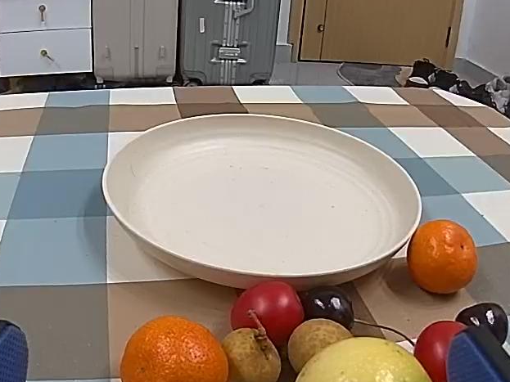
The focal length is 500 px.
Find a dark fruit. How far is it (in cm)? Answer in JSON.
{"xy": [324, 303], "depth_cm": 25.4}
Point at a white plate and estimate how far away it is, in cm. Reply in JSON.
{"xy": [238, 199], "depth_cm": 38.0}
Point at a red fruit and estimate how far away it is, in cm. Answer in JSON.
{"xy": [274, 299], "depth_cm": 24.8}
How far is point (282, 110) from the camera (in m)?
0.567
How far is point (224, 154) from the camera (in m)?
0.434
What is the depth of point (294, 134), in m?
0.451
